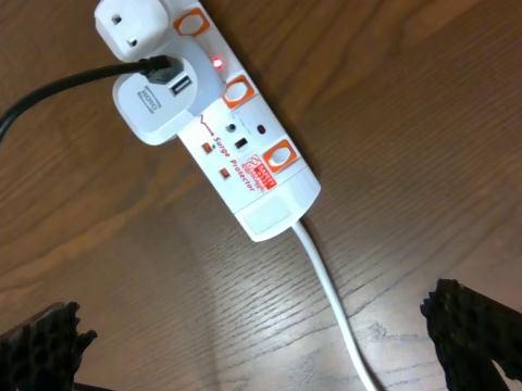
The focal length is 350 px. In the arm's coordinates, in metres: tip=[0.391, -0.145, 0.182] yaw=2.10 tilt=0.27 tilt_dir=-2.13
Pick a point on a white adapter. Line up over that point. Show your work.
White adapter: at (215, 82)
Spot straight below the gripper: (270, 200)
Error right in the picture ~ -0.034 m
Error up in the picture ~ 0.079 m
Picture right, in the arm's axes = (cos(yaw), sin(yaw)) = (cos(2.10), sin(2.10)) = (-0.505, 0.863)
Picture up, in the arm's axes = (-sin(yaw), cos(yaw)) = (-0.863, -0.505)
Move = error right * picture right + error up * picture up = -0.034 * (-0.505, 0.863) + 0.079 * (-0.863, -0.505) = (-0.051, -0.069) m
New position = tip + move = (0.391, -0.145) + (-0.051, -0.069) = (0.340, -0.214) m
Length of the move = sqrt((-0.051)**2 + (-0.069)**2) = 0.086 m
Lined up to begin with (within 0.02 m)? 0.086 >= 0.02, so no
